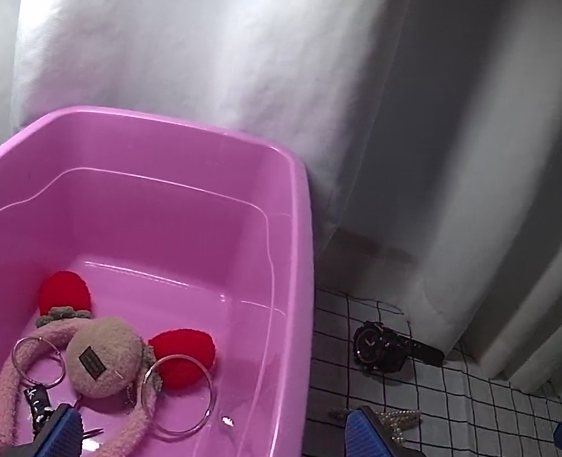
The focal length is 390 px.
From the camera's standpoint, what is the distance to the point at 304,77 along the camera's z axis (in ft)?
1.074

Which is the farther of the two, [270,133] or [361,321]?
[361,321]

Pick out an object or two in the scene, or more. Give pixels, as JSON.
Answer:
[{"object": "glossy pink plastic tub", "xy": [282, 287]}]

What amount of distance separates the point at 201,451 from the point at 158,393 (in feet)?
0.229

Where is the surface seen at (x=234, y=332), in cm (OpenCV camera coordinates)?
(-4.6, 10.3, 37.7)

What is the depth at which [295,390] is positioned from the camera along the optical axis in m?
0.166

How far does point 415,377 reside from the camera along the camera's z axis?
445mm

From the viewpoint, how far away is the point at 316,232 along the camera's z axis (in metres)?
0.415

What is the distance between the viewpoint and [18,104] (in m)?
0.303

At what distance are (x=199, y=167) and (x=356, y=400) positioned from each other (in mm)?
297

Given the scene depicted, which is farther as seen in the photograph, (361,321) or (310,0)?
(361,321)

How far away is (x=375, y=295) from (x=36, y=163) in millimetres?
448

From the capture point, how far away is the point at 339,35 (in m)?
0.294

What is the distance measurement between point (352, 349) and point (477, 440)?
20.8 cm

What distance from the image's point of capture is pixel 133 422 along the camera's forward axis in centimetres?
27.4

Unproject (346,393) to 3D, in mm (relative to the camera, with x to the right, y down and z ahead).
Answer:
(77, 176, 398)

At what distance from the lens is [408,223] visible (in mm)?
472

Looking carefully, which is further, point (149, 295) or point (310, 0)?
point (149, 295)
